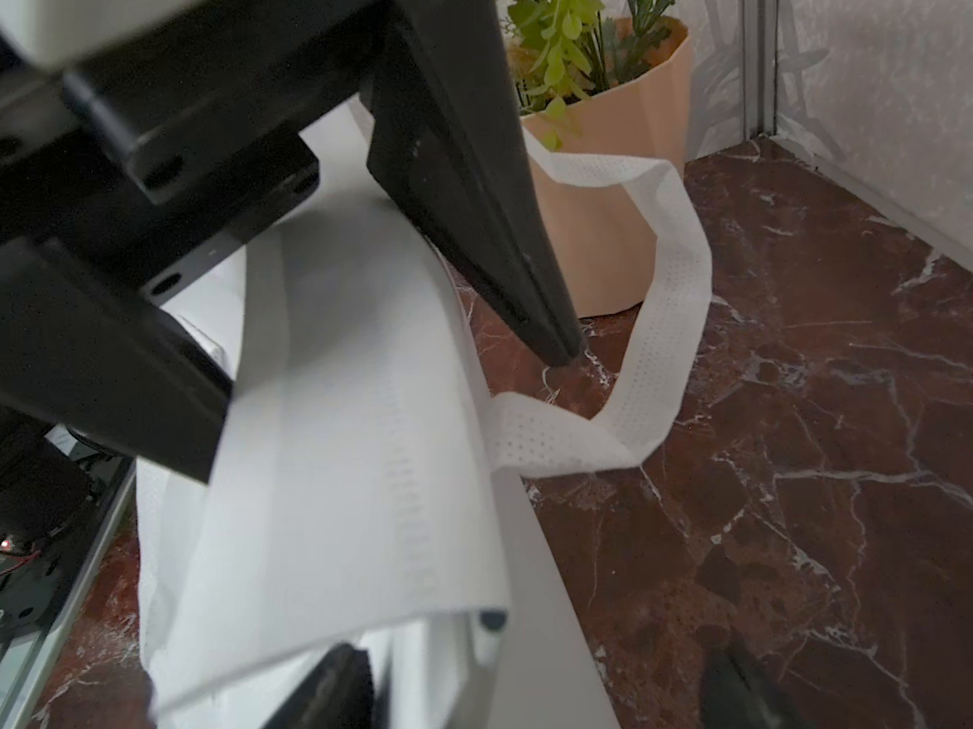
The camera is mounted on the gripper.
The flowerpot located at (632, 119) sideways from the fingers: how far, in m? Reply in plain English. To line the gripper up with the flowerpot located at (632, 119), it needs to move 0.062 m right.
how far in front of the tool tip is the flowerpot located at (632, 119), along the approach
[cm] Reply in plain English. Counting only the direction the gripper points, the flowerpot located at (632, 119) is ahead of the jaw tips by 33.9 cm.
